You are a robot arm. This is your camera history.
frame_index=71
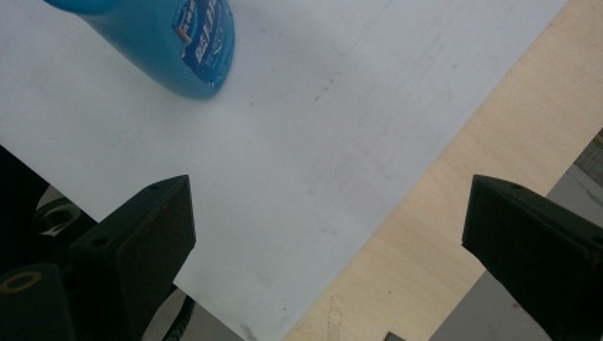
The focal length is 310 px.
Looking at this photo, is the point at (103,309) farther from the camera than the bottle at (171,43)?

No.

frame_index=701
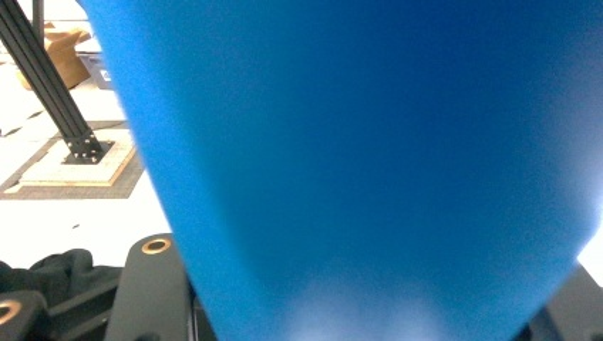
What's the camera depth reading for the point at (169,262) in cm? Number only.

7.4

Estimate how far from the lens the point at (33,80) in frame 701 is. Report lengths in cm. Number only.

105.7

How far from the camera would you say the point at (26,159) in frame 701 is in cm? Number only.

134.3

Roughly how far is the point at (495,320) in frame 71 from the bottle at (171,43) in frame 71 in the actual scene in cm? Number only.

132.3

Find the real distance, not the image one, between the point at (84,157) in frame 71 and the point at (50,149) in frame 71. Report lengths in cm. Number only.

2.9

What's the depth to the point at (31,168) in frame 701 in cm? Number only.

128.4

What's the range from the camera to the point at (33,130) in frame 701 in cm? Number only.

152.9

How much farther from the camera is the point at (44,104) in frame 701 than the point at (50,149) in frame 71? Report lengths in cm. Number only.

85.2

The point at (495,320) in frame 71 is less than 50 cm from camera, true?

No.

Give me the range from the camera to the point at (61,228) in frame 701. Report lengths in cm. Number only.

107.7

